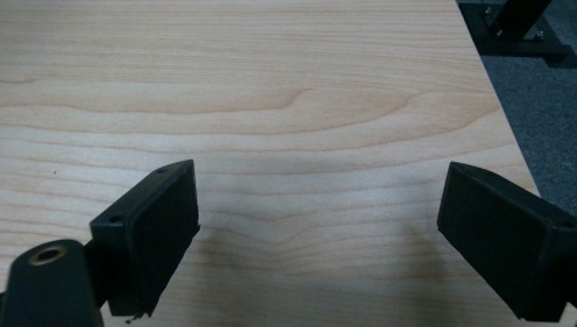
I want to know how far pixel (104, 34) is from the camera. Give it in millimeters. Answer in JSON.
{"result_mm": 164}
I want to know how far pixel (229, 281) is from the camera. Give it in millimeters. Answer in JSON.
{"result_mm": 97}
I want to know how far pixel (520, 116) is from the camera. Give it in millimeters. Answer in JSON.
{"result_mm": 906}
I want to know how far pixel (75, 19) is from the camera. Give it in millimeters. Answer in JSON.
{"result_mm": 171}
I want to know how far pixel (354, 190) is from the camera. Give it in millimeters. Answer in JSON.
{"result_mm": 114}
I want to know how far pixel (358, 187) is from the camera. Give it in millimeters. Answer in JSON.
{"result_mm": 115}
